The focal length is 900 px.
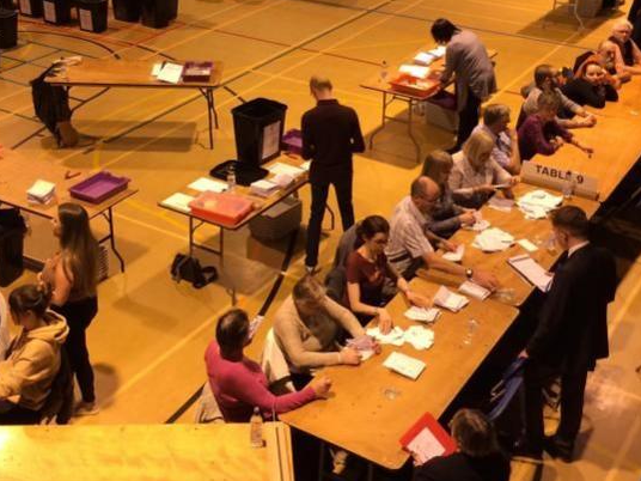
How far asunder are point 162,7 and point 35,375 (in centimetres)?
950

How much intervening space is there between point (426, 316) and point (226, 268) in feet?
8.36

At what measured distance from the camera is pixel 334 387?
506cm

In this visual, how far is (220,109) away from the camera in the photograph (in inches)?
424

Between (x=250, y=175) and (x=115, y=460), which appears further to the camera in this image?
(x=250, y=175)

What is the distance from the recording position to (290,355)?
17.3 ft

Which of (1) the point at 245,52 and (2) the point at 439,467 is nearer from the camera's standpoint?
(2) the point at 439,467

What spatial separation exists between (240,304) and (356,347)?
2092 millimetres

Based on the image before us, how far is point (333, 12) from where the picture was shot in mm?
14370

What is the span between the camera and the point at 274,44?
12.8 m

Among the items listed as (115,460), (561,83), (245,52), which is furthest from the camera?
(245,52)

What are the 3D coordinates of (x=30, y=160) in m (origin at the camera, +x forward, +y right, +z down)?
(7.69, -2.55, -0.70)

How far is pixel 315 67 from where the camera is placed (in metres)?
12.0

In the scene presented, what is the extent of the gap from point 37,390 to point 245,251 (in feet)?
10.9

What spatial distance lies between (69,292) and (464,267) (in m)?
2.64

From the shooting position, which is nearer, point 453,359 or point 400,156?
point 453,359

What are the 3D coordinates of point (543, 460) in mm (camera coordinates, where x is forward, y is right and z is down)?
(5879, 1417, 1402)

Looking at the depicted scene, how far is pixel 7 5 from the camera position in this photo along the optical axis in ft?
45.4

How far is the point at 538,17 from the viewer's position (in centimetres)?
1440

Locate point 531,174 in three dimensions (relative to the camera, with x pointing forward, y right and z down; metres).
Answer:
(7.44, 1.70, -0.54)

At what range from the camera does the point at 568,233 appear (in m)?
5.37

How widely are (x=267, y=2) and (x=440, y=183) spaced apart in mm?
9093

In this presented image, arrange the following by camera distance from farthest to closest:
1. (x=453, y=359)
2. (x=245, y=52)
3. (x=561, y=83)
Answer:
(x=245, y=52) > (x=561, y=83) > (x=453, y=359)
